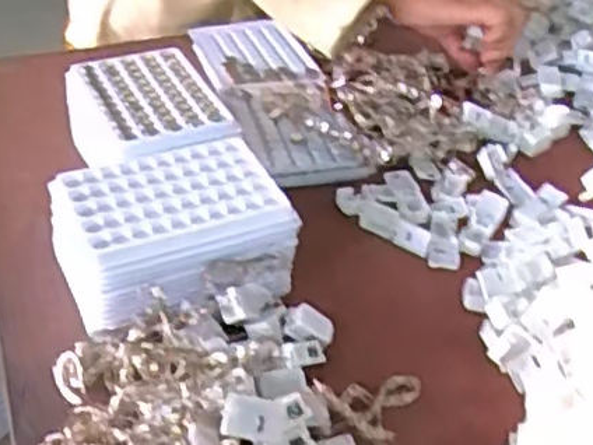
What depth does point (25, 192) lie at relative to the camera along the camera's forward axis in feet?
2.037

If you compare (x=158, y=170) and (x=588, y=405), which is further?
(x=158, y=170)

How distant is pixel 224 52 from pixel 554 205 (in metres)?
0.327

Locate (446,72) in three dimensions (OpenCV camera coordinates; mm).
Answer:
(138, -138, 758)

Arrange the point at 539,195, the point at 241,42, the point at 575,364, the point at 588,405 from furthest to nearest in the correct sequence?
1. the point at 241,42
2. the point at 539,195
3. the point at 575,364
4. the point at 588,405

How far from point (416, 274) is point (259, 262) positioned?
119mm

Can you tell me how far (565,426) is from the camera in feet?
1.361

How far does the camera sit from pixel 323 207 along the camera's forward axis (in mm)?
596

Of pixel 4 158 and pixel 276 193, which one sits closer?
pixel 276 193

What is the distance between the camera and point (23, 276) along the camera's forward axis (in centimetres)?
54.7

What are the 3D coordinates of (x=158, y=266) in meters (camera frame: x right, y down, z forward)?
(-0.080, 0.025, 0.484)

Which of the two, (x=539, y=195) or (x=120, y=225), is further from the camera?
(x=539, y=195)

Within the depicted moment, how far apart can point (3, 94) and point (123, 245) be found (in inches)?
11.73

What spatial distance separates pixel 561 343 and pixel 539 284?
2.18 inches

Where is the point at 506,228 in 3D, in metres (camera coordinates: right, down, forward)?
(0.151, 0.005, 0.588)

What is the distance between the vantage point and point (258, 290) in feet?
1.681

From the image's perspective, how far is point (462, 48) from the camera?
2.473 ft

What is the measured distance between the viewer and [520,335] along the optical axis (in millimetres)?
492

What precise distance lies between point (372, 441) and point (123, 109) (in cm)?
30.7

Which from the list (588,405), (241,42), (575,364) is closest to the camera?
(588,405)

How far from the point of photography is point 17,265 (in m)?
0.558

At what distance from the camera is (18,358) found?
0.486m

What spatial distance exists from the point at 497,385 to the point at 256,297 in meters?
0.154
